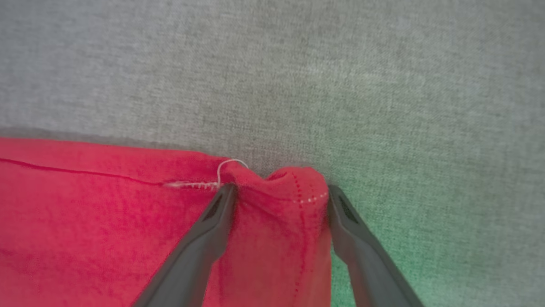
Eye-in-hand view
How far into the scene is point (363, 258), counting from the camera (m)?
It's roughly 0.07 m from the lens.
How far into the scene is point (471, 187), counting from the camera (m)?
It's roughly 0.10 m from the lens.
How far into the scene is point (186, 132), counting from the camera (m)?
It's roughly 0.11 m from the lens.
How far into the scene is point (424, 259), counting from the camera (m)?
It's roughly 0.10 m from the lens.
